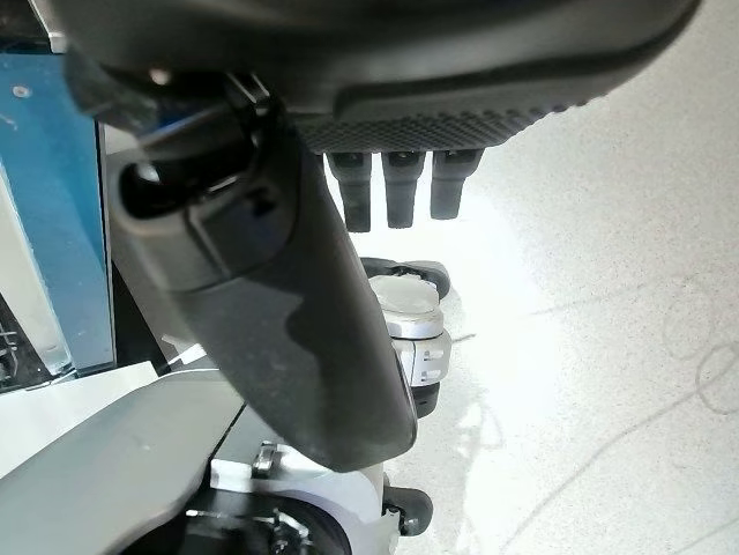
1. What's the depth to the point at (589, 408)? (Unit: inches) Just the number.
24.2
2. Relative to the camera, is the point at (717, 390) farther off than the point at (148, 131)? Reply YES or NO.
YES.
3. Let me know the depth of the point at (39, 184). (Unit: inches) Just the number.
9.0
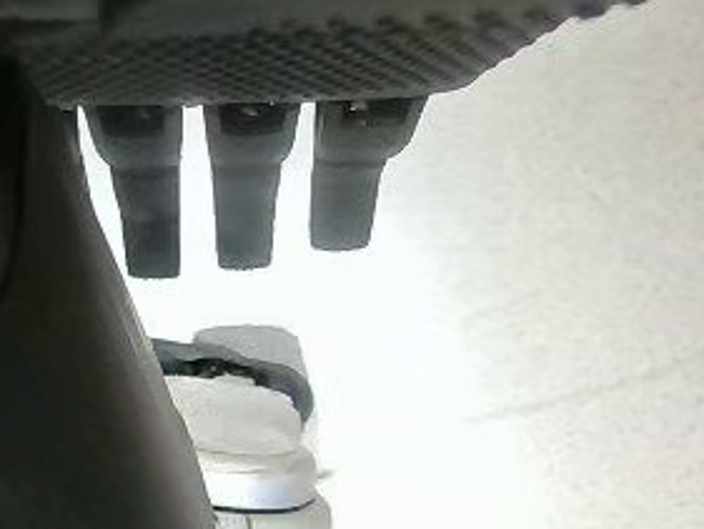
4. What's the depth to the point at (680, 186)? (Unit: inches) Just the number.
28.8
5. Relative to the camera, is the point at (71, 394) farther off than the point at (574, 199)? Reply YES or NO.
NO.
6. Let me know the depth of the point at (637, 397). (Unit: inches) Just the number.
27.4
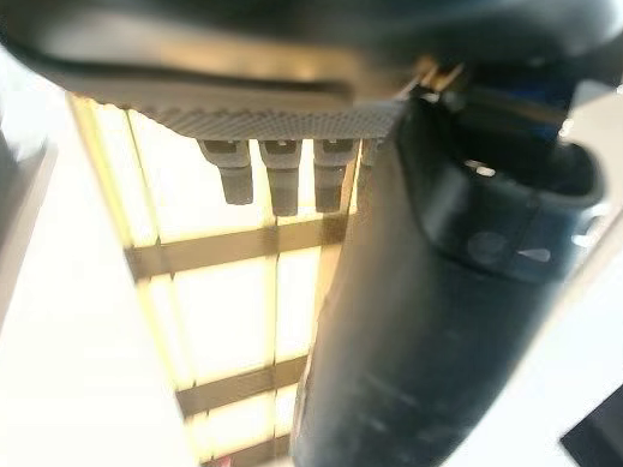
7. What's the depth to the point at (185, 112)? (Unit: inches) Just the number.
2.9
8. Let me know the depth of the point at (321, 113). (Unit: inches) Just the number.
2.8
